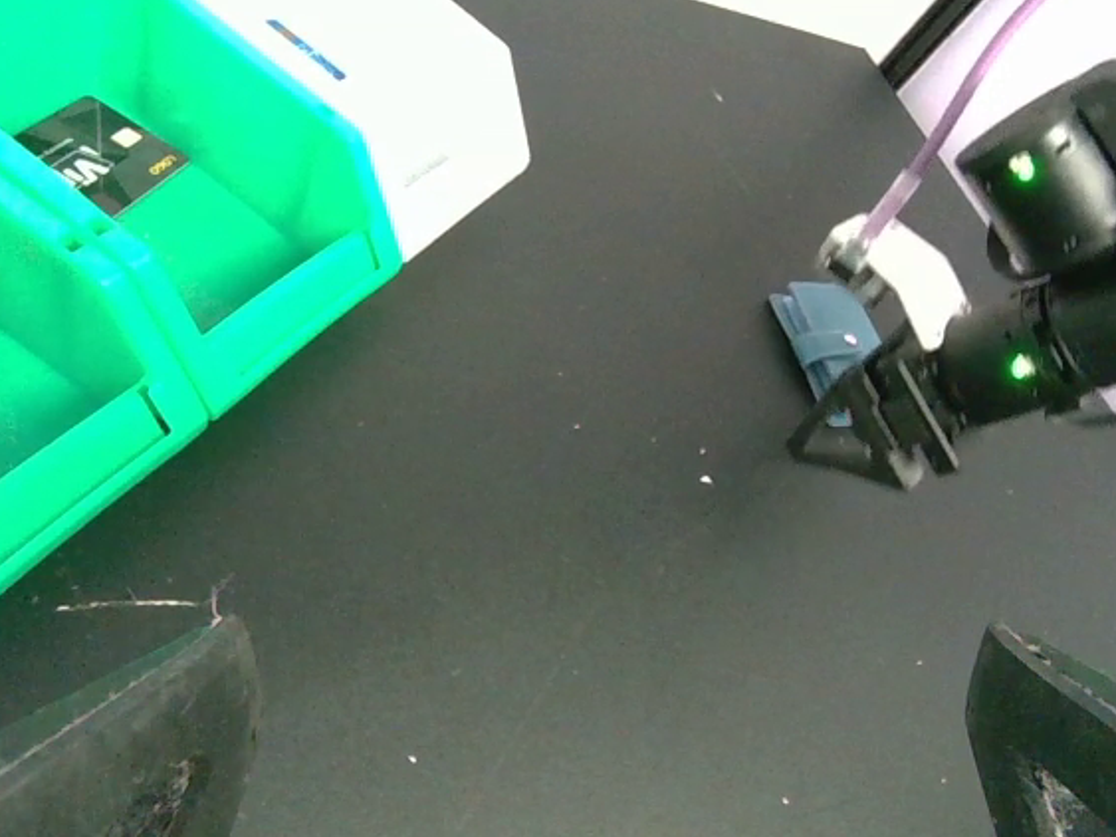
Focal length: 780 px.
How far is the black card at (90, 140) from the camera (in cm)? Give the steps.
Physical span ≈ 5.3 cm
Edges: (55, 113), (151, 187)
Span in the image = √((151 − 55)² + (187 − 113)²) = 121 px
Depth = focal length × physical span ÷ span in the image = 780 × 5.3 ÷ 121 = 34.2 cm
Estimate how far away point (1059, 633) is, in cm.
50.9
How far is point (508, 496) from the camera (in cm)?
36.5
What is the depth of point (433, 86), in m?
0.43
